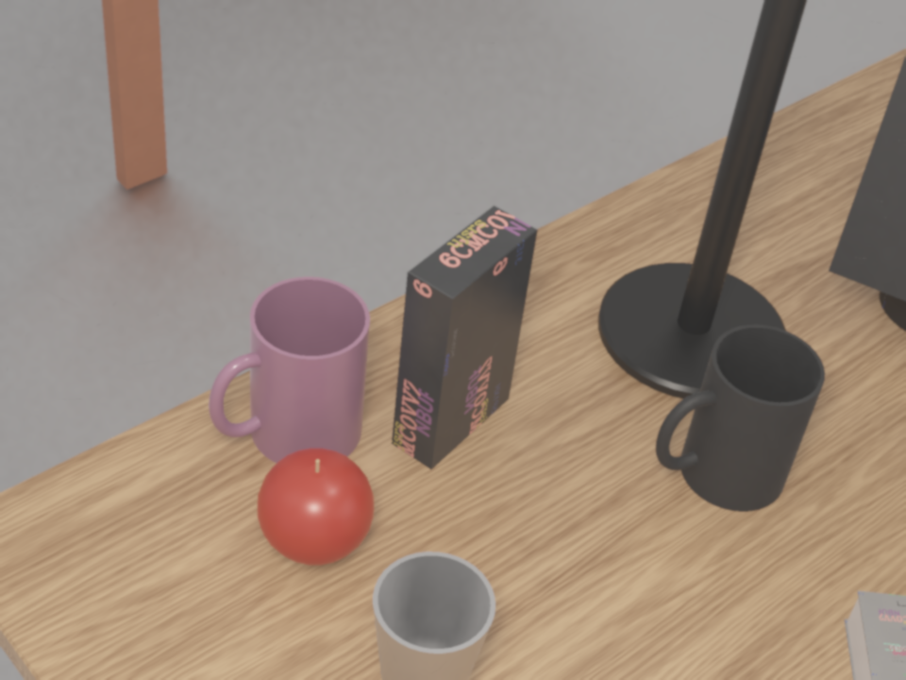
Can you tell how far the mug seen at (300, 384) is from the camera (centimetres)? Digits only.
100.4
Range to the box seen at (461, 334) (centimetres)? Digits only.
99.7
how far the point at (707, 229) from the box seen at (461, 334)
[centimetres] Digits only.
23.4
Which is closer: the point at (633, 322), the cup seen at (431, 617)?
cup seen at (431, 617)
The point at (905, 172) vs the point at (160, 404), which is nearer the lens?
point at (905, 172)
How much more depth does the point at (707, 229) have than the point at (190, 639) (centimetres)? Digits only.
16.1
